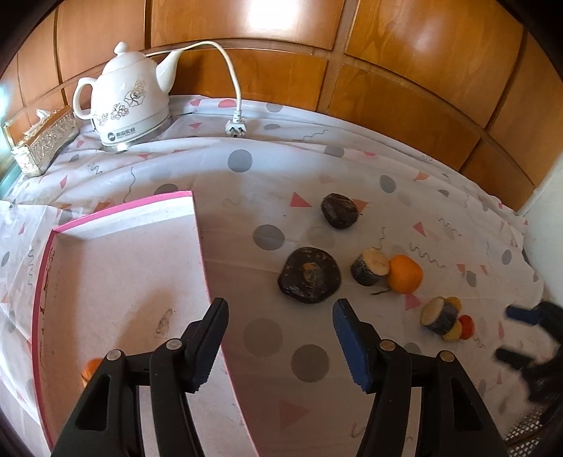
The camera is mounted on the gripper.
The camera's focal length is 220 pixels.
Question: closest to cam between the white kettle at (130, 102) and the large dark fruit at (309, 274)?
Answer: The large dark fruit.

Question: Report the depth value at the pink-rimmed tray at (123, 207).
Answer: 171 millimetres.

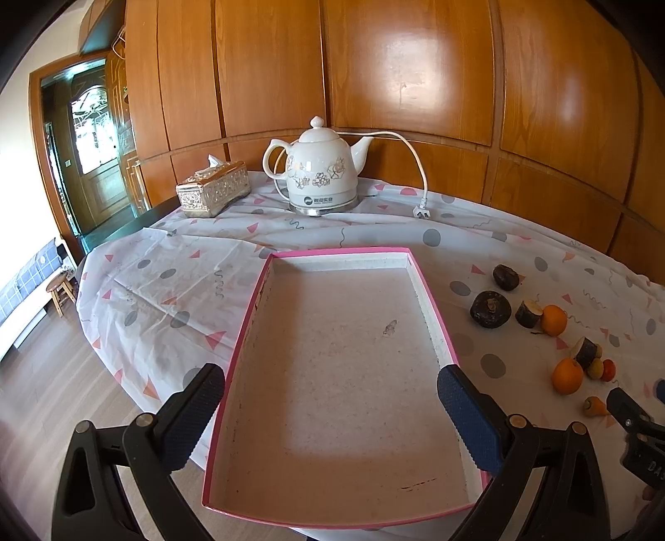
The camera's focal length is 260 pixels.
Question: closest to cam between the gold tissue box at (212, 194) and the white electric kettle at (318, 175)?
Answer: The white electric kettle.

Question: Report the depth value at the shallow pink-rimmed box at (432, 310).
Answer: 240 millimetres.

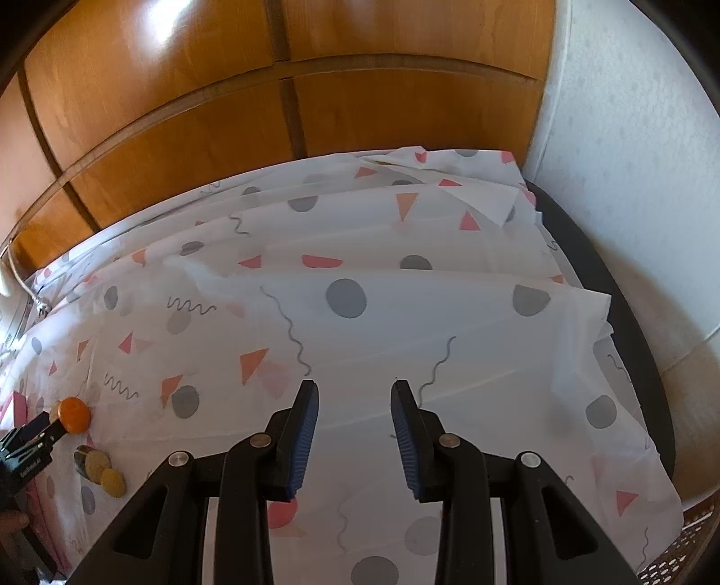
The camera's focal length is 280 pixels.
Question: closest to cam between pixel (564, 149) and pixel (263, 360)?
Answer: Pixel (263, 360).

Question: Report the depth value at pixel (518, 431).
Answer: 163 millimetres.

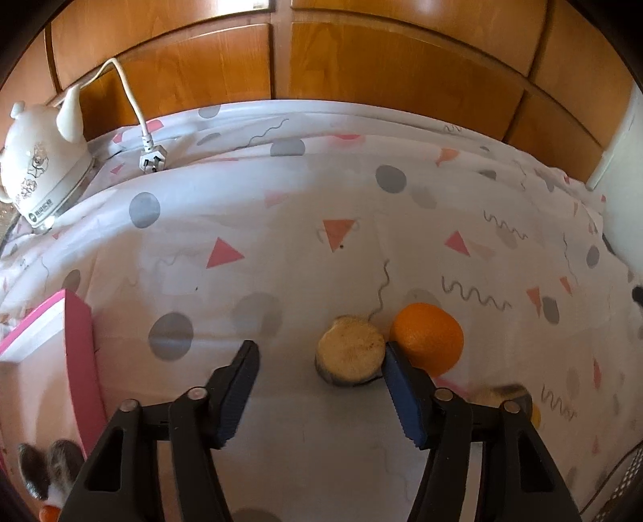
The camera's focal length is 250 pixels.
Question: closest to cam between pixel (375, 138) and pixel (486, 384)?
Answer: Pixel (486, 384).

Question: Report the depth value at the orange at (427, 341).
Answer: 106 millimetres.

